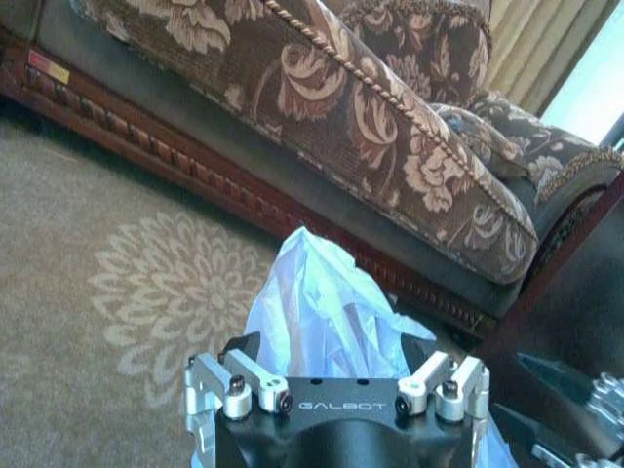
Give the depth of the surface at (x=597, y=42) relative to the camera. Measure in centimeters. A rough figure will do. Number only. 233
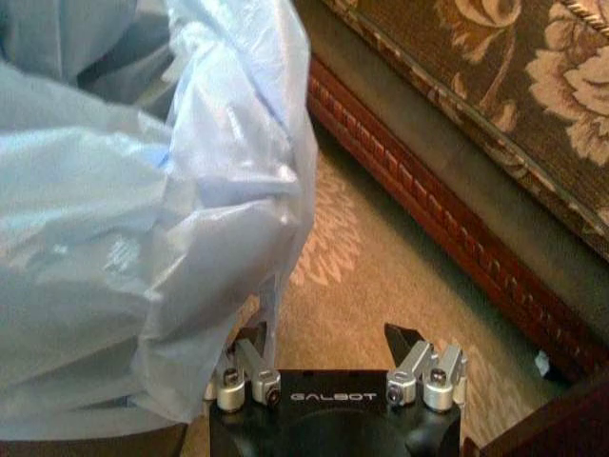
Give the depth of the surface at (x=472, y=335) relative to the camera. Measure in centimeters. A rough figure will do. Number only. 68
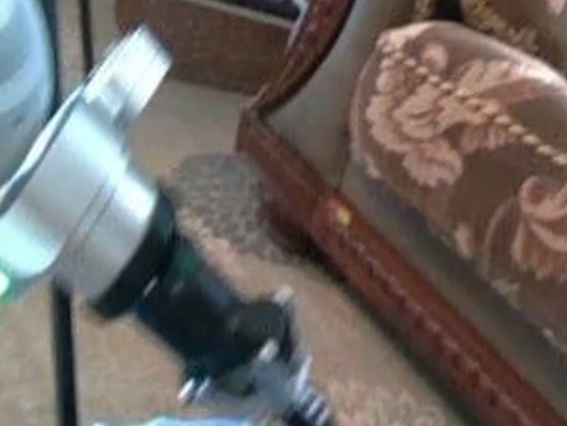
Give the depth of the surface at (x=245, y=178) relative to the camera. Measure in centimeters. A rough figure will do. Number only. 146
